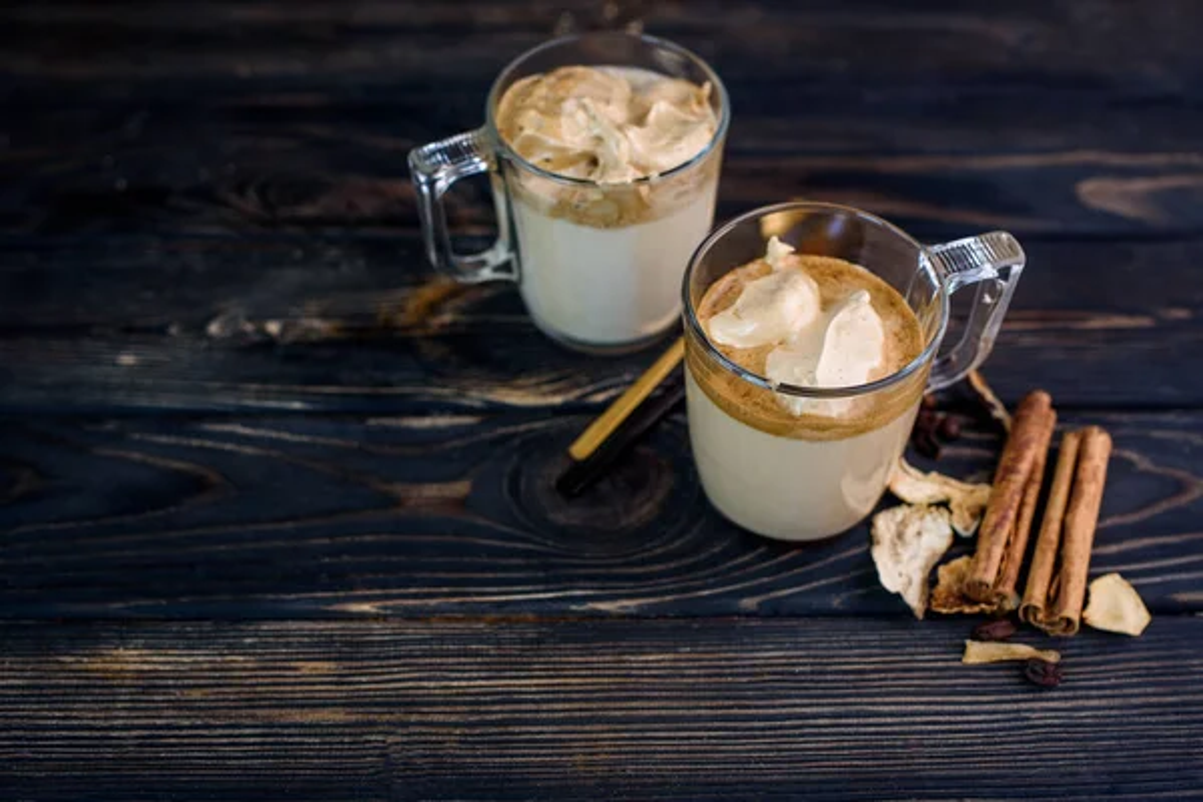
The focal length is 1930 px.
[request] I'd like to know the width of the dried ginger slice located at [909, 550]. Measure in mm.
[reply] Roughly 24 millimeters
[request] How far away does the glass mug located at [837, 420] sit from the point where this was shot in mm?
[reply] Roughly 583 millimeters
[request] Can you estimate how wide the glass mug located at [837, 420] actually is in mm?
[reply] Roughly 120 millimeters
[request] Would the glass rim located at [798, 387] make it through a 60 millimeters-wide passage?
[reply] No
